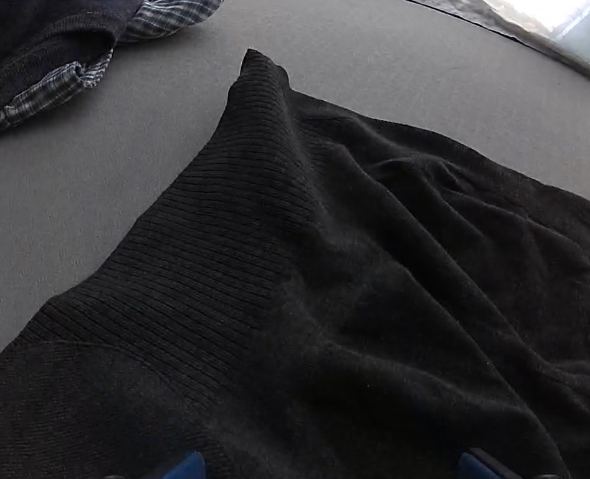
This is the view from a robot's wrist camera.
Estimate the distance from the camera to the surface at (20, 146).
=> 29.4 cm
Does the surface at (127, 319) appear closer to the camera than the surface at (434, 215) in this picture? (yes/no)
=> yes
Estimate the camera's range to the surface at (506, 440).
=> 16.6 cm
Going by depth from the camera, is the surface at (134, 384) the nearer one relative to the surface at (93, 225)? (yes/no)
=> yes
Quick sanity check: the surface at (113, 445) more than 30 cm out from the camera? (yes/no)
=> no
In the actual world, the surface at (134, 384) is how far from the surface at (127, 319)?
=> 3.2 cm
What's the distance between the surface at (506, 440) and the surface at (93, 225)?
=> 23.8 cm
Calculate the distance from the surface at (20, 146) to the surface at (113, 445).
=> 23.9 cm
